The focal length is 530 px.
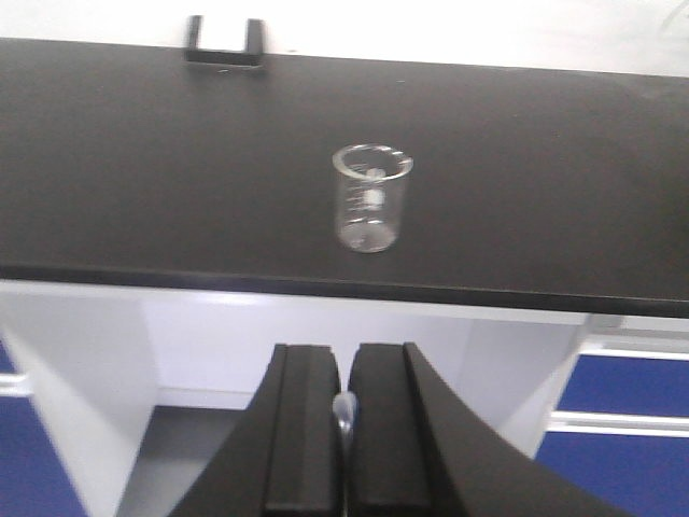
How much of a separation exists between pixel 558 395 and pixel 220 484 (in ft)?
2.26

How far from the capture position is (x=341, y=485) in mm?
82

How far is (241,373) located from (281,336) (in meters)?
0.15

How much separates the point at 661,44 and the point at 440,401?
1.25 meters

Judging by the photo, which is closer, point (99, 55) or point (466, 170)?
point (466, 170)

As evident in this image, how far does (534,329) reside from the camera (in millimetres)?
710

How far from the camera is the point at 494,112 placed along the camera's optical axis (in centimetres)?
90.3

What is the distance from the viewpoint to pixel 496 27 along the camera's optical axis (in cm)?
107.3

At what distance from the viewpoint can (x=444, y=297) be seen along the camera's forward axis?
53.1 cm

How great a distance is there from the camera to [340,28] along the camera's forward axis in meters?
1.08

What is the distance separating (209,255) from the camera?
541 millimetres

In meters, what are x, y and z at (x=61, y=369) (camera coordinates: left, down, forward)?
(0.397, 0.181, 0.757)

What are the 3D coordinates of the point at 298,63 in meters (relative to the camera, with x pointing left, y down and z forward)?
(0.090, -0.357, 1.065)

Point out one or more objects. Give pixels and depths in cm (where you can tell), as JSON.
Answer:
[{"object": "black bench", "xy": [163, 162], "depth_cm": 69.9}, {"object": "transparent chemical", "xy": [345, 414]}]

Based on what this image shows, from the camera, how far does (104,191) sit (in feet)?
2.07

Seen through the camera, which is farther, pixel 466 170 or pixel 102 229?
pixel 466 170

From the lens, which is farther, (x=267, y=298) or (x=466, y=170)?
(x=466, y=170)

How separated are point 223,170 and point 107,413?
51.3 cm
